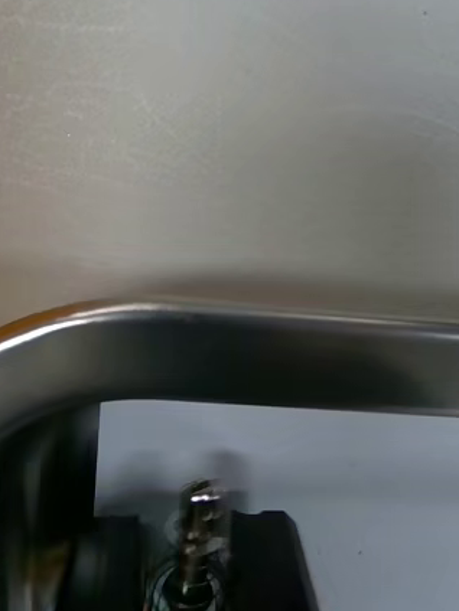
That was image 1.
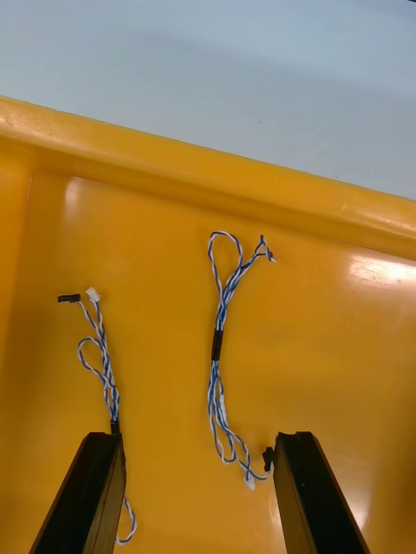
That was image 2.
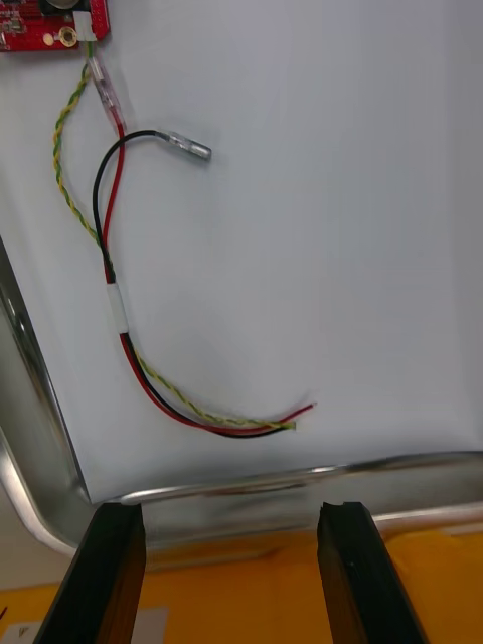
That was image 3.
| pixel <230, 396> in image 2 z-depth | 0.215 meters |
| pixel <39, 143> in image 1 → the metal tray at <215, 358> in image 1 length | 0.045 meters |
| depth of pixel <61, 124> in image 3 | 0.153 meters |
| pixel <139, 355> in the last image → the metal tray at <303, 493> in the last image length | 0.106 meters |
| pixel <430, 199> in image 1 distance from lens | 0.096 meters |
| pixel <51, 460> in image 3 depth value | 0.194 meters |
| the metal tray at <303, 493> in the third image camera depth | 0.197 meters |
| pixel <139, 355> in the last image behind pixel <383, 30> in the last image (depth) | 0.046 meters |
